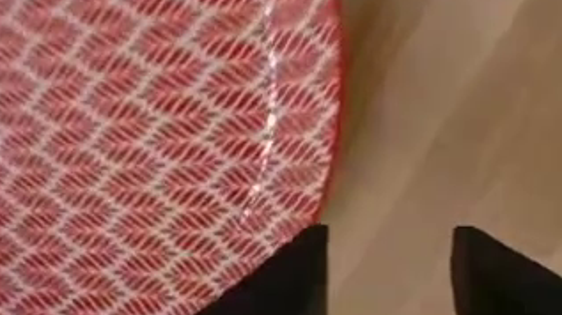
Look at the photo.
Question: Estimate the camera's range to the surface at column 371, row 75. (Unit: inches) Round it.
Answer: 7 inches, roughly.

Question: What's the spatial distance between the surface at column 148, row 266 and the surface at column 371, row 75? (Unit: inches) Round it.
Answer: I get 4 inches.

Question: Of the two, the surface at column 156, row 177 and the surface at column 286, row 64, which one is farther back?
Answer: I'd go with the surface at column 156, row 177.

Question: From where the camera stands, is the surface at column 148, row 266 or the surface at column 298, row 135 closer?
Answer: The surface at column 298, row 135 sits closer.

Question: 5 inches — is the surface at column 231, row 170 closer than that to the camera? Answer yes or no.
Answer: No

